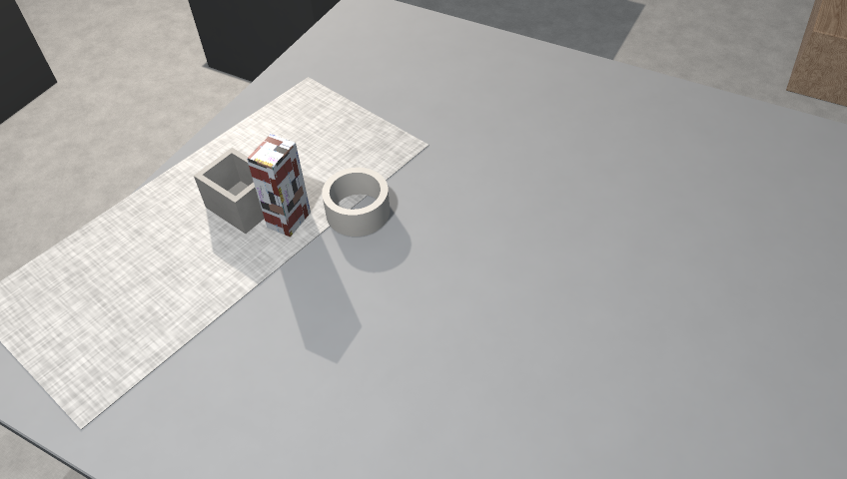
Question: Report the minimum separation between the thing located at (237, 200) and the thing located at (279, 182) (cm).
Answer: 0.8

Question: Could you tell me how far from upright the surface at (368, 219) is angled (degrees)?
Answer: 0

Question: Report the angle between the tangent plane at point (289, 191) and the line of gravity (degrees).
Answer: 0

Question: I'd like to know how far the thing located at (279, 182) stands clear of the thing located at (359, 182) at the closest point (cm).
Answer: 2.4

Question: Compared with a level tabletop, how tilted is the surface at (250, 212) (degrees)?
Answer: 90

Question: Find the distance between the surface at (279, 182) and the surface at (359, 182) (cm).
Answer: 15.3

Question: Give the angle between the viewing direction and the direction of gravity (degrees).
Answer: 40

